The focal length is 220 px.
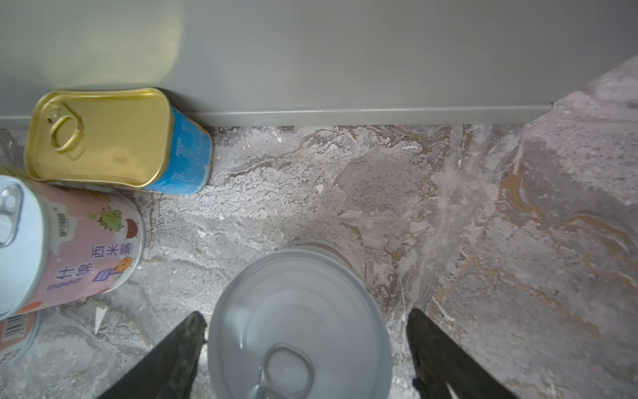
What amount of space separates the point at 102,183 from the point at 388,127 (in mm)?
182

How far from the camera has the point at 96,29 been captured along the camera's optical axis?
91 mm

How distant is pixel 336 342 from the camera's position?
88 mm

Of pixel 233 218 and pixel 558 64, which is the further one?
pixel 233 218

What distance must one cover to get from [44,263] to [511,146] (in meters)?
0.275

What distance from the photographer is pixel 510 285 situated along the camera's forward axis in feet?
0.434

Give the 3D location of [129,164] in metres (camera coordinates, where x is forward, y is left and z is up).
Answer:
(0.128, 0.100, 0.017)

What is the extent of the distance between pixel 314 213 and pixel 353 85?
0.079 metres

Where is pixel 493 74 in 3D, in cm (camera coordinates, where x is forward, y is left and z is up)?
(10.2, -8.7, 5.2)

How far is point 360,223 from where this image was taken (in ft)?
0.494

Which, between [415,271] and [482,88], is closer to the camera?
[482,88]

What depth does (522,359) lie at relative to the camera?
127mm

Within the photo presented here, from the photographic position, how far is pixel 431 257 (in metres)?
0.141

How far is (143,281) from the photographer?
0.564 ft

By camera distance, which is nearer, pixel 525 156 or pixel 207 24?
pixel 207 24

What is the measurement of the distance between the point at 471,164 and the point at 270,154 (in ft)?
0.447

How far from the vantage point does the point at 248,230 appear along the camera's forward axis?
16.3 cm

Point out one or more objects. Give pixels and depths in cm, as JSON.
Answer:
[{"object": "pink can", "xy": [86, 255], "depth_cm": 13.5}, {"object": "rectangular tin", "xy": [100, 138], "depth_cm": 13.5}, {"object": "silver-topped can", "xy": [296, 321], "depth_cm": 9.2}]
